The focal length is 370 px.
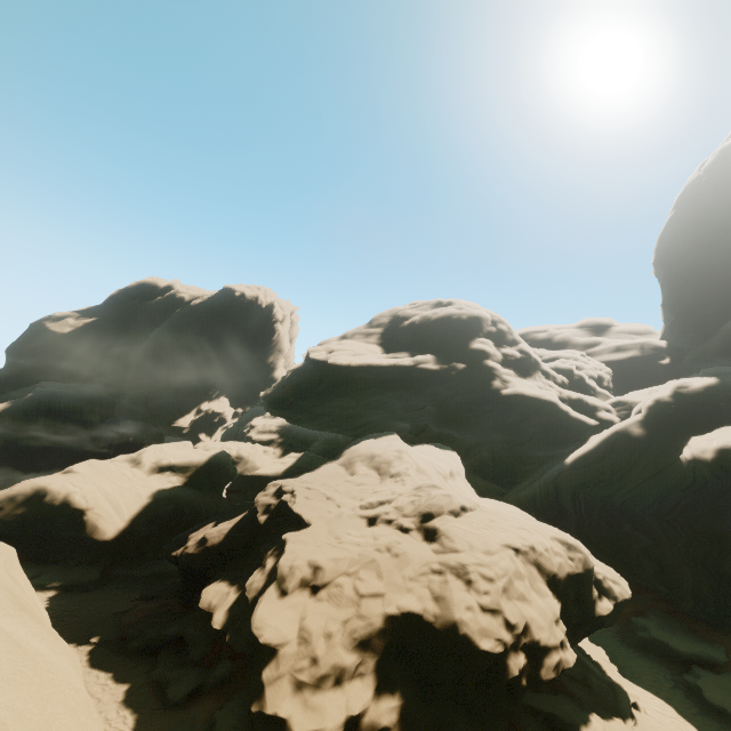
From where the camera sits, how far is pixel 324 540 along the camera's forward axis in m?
15.0

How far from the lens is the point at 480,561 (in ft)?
44.6

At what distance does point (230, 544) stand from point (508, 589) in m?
12.5

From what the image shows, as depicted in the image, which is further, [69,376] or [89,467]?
[69,376]

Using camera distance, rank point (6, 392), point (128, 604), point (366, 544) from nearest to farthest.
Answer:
point (366, 544), point (128, 604), point (6, 392)

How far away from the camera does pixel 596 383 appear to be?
5134cm

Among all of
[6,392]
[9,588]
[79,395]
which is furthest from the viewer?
[6,392]

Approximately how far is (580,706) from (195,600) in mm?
16516

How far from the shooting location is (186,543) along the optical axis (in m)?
19.0

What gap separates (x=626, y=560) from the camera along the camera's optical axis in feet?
88.9

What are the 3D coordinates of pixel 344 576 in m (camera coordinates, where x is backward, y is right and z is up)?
(-13.23, -0.77, -7.63)

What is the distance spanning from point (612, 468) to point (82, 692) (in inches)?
1382

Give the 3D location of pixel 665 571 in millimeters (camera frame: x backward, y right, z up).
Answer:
(-24922, 20444, -14057)

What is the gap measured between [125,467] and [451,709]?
103ft

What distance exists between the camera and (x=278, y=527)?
675 inches

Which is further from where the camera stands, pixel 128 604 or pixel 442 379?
pixel 442 379

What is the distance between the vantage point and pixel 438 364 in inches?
1292

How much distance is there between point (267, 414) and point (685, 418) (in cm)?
5424

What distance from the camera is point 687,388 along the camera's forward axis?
1174 inches

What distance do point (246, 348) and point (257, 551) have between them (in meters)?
50.4

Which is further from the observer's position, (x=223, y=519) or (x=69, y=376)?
(x=69, y=376)

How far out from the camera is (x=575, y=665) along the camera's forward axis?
15602mm

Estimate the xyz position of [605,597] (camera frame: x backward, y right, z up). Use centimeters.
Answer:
(-1688, 1110, -1073)
